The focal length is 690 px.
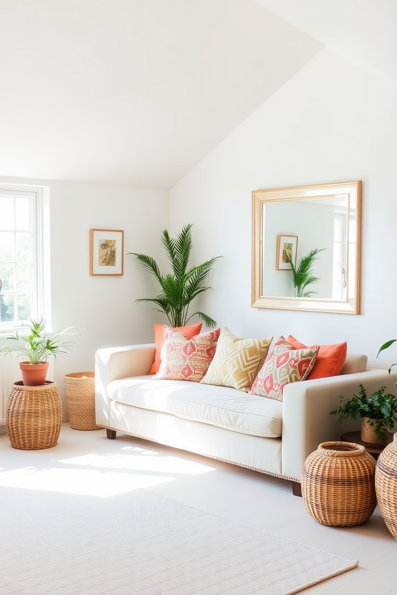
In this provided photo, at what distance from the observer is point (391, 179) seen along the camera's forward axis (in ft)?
15.7

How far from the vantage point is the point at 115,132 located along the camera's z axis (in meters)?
5.46

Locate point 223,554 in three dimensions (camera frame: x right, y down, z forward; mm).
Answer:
(114, 1180, 3169)

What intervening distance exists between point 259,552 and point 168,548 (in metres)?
0.42

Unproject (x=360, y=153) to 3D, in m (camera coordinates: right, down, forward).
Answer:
(1.16, -1.04, 4.99)

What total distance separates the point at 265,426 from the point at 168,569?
1.27 meters

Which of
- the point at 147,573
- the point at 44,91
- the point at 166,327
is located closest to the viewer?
the point at 147,573

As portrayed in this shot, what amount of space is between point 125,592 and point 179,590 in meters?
0.22

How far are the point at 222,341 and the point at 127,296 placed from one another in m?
1.45

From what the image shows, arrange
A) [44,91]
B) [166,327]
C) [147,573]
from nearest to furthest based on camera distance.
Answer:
[147,573] → [44,91] → [166,327]

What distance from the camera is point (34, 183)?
224 inches

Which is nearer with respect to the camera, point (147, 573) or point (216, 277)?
point (147, 573)

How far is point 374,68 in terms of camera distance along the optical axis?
4.32m

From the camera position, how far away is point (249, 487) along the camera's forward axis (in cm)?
421

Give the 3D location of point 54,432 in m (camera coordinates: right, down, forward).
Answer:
(-1.07, 1.00, 5.13)

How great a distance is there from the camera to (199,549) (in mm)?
3233

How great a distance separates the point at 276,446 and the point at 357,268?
61.2 inches

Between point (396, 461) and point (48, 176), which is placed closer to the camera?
point (396, 461)

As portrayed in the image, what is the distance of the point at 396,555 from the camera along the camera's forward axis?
3.19 metres

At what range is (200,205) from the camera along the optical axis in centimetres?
627

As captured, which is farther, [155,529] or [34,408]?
[34,408]

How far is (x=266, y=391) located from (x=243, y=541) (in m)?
1.38

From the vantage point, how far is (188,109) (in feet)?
17.9
